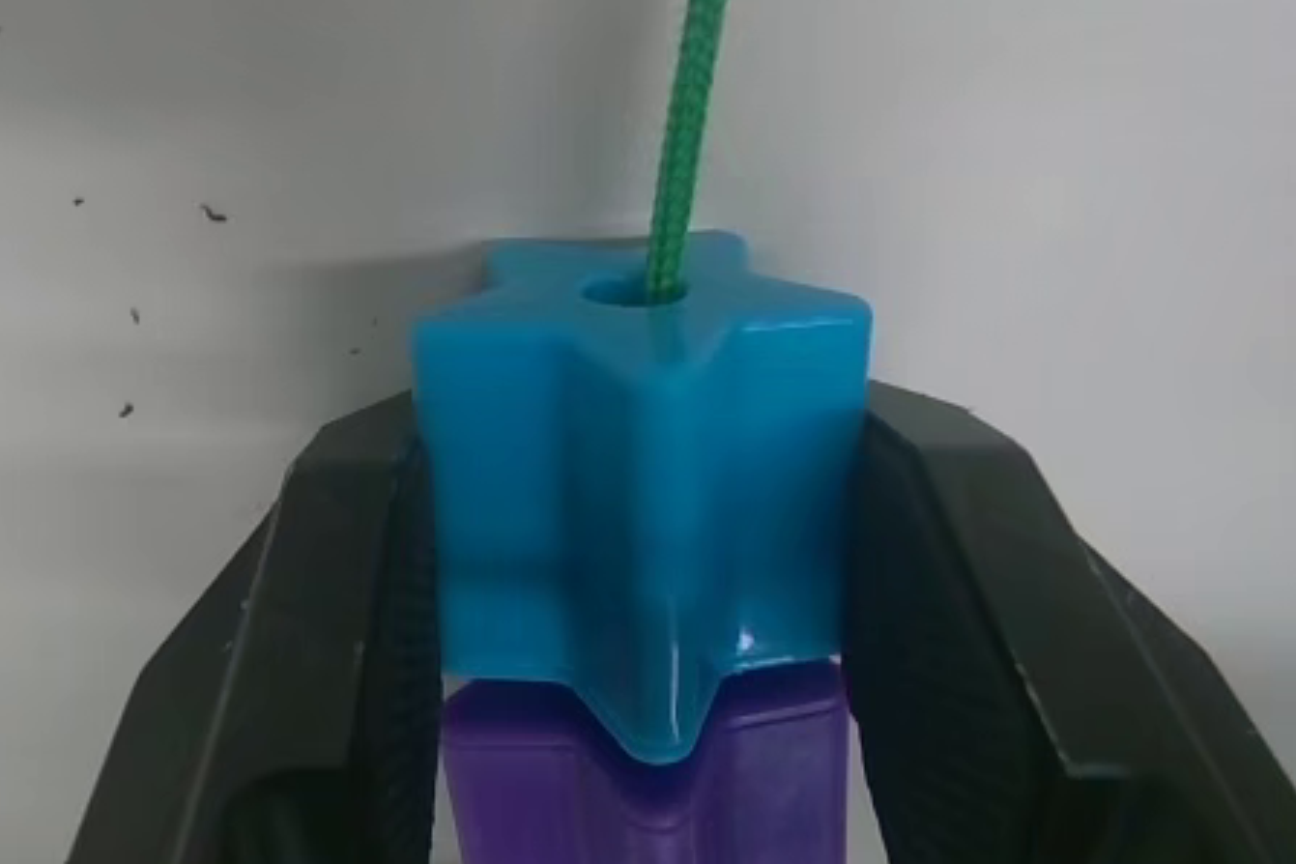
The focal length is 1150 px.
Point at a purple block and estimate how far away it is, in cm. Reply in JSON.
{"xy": [650, 836], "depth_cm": 9.0}
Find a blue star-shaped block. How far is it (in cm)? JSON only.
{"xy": [639, 468], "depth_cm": 7.6}
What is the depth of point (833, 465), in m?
0.08
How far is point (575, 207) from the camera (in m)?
0.10
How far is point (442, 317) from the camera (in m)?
0.08
